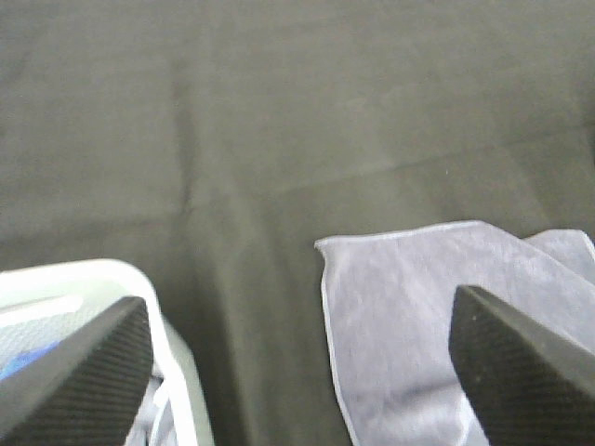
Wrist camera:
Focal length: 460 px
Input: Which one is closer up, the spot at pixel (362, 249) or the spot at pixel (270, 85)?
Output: the spot at pixel (362, 249)
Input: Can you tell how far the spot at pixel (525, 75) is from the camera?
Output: approximately 66.6 centimetres
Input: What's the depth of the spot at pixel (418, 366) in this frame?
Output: approximately 47.8 centimetres
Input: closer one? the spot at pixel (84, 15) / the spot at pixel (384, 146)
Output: the spot at pixel (384, 146)
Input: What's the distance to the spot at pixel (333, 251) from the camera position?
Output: approximately 54.0 centimetres
